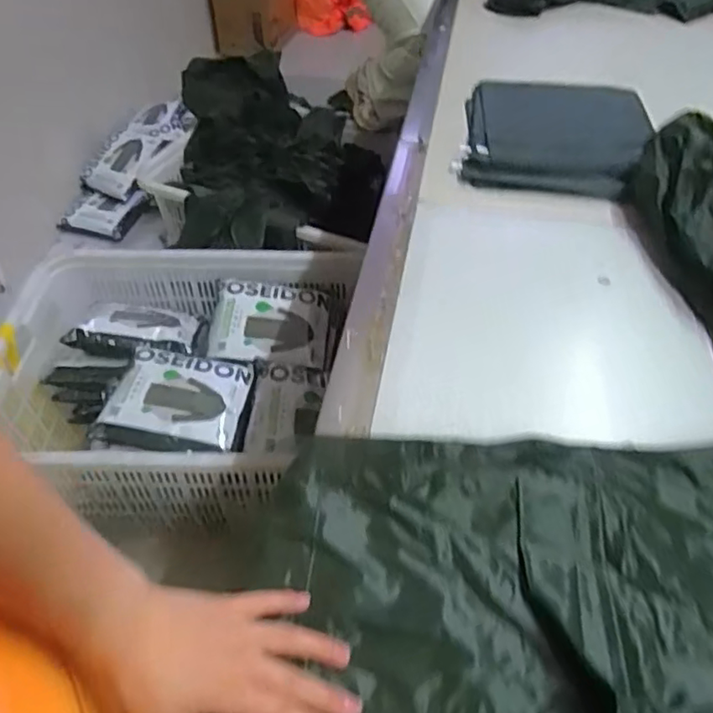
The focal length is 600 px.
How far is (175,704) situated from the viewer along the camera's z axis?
361 millimetres

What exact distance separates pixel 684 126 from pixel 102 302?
1.223m

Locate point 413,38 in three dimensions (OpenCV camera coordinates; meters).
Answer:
(0.147, -0.828, 1.569)

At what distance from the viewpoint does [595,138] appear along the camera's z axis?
0.891 m

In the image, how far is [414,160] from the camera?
91.3 cm

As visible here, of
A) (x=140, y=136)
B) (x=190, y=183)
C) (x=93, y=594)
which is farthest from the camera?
(x=140, y=136)

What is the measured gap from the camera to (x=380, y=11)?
5.235 feet

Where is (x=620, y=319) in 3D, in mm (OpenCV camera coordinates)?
(304, -43, 695)

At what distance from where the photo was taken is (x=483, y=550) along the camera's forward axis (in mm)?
476

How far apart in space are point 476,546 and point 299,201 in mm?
1273

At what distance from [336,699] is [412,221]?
576mm

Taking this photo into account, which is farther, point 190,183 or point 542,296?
point 190,183

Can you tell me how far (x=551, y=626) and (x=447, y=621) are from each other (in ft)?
0.250

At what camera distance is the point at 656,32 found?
1.252 metres

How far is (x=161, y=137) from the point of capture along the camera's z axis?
7.134 feet

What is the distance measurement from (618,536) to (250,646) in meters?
0.295

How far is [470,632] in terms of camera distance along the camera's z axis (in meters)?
0.430

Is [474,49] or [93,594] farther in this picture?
[474,49]

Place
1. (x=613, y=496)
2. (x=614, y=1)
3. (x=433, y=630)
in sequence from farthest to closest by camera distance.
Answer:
(x=614, y=1) > (x=613, y=496) > (x=433, y=630)

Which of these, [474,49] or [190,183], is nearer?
[474,49]

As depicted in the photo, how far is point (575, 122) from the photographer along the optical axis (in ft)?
3.003

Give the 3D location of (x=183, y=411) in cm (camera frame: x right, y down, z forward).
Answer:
(-33.2, 10.5, 115.4)

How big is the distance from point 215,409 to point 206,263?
15.78 inches
